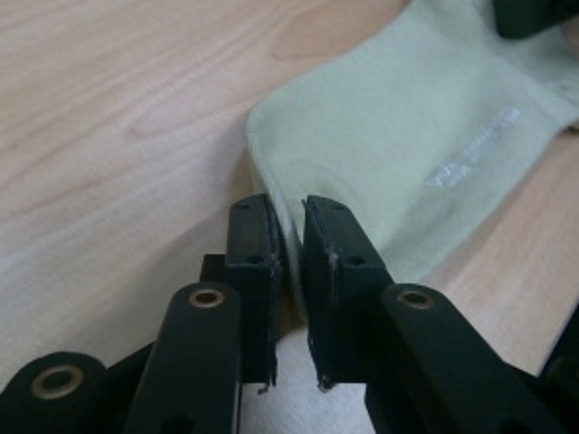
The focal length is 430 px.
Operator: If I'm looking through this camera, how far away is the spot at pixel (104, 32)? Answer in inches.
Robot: Its depth is about 5.0 inches.
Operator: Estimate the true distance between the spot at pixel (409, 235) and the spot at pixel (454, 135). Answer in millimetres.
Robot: About 50 millimetres.
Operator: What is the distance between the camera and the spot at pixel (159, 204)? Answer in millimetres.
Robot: 109 millimetres, roughly.
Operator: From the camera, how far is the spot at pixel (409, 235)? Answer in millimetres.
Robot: Close to 118 millimetres.
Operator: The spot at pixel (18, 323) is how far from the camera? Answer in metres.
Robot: 0.086 metres from the camera.
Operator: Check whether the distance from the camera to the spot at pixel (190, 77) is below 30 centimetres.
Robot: yes
